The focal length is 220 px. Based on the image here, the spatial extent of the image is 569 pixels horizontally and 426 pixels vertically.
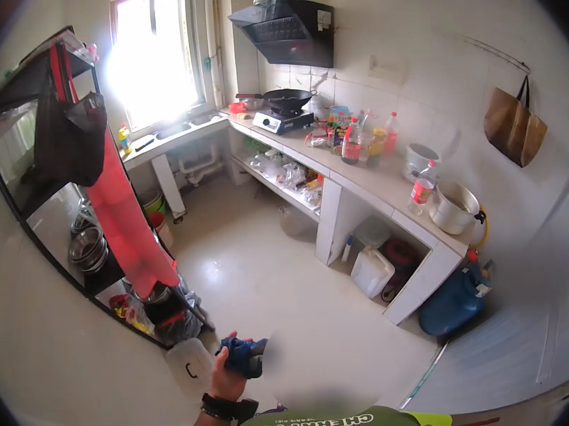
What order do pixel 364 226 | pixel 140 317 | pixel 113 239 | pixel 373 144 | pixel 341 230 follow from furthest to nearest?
pixel 364 226 > pixel 341 230 > pixel 373 144 > pixel 140 317 > pixel 113 239

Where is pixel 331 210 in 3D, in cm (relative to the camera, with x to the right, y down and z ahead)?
(28.0, -1.9, 128.0)

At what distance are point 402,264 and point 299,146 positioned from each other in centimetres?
106.9

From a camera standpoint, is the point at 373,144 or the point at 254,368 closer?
the point at 254,368

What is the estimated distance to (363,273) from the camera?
1315 millimetres

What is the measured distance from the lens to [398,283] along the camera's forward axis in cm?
145.1

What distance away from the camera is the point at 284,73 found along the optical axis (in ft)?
5.348

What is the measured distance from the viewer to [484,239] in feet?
2.790

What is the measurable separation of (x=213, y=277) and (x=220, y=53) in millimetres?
2065

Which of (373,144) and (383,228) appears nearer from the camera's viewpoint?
(373,144)

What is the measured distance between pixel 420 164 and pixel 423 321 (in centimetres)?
97.2

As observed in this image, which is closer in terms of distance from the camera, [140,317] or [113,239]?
[113,239]

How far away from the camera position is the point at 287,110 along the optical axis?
147.3 cm

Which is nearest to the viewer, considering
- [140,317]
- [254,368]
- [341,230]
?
[254,368]

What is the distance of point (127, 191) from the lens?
508 mm

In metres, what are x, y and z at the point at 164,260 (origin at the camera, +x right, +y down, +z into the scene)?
(-0.441, 0.173, 0.707)

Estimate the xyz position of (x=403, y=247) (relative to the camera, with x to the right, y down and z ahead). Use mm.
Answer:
(800, 225, 1297)

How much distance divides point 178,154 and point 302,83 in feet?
4.291

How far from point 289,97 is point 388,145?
82.5cm

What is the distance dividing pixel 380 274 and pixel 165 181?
73.68 inches

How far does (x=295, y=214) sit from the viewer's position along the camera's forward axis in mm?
1762

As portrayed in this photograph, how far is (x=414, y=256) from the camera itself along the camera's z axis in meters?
1.244

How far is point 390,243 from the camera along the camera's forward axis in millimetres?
1407
